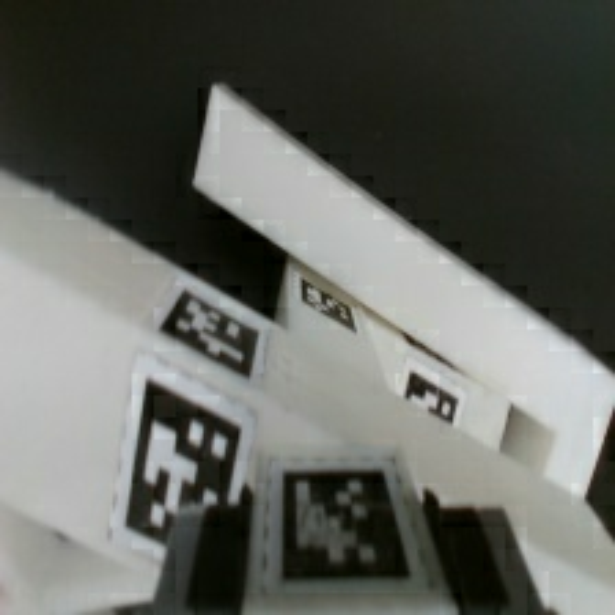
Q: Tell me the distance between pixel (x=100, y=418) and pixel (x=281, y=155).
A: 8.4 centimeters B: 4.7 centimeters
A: A: 8.4 centimeters
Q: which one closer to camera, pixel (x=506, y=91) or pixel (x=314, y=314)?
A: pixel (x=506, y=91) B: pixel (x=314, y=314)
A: B: pixel (x=314, y=314)
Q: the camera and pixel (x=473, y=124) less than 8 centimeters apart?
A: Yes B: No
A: B: No
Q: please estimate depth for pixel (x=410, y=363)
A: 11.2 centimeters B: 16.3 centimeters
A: B: 16.3 centimeters
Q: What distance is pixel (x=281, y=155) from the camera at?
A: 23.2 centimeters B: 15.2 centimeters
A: B: 15.2 centimeters
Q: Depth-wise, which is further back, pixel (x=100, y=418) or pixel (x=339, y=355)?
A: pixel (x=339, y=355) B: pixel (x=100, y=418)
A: A: pixel (x=339, y=355)
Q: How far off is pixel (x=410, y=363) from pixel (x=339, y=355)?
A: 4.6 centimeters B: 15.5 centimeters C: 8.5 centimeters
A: A: 4.6 centimeters
